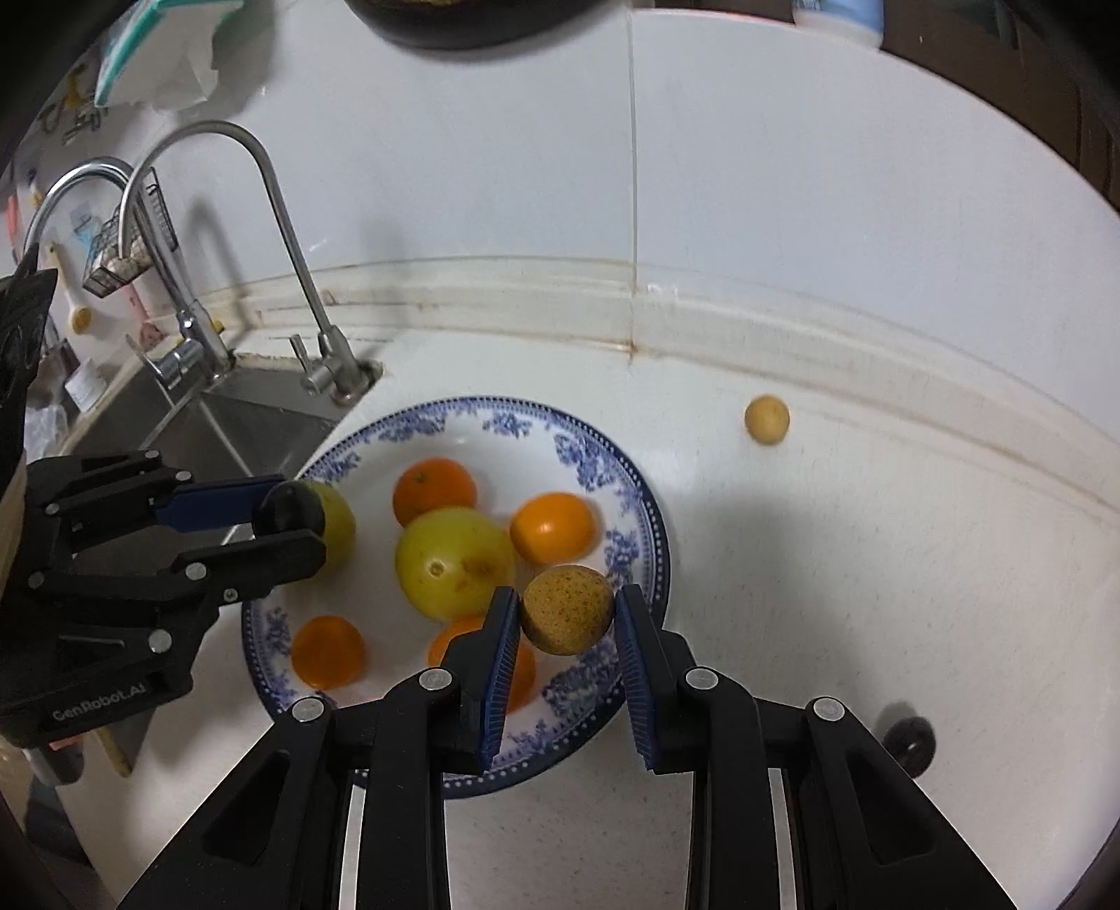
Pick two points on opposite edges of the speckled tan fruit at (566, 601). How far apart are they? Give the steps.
Actual size ≈ 2.5 cm
Endpoints: (566, 565), (566, 655)
Size in pixels = 655 − 565 = 90 px
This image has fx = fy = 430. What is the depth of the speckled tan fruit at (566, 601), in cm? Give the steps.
Depth = focal length × actual size ÷ size in pixels = 430 × 2.5 ÷ 90 = 11.9 cm
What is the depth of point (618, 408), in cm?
26.4
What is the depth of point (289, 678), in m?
0.152
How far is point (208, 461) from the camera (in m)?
0.299
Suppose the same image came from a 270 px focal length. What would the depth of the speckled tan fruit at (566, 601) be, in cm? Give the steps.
Depth = focal length × actual size ÷ size in pixels = 270 × 2.5 ÷ 90 = 7.5 cm
